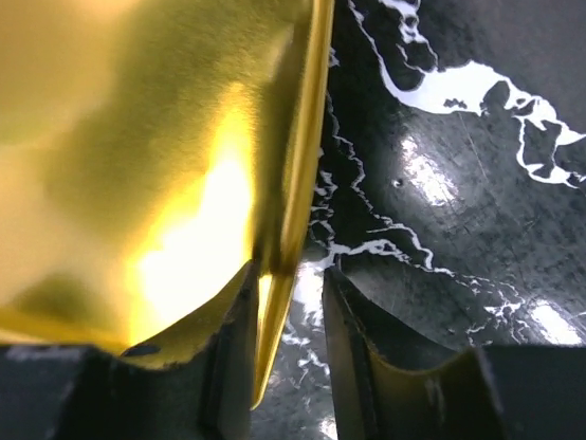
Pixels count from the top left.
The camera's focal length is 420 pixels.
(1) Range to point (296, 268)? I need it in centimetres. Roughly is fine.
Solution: 15
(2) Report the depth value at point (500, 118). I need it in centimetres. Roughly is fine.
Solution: 12
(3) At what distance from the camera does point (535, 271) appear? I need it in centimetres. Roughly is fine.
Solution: 14
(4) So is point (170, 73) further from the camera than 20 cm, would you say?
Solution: nope
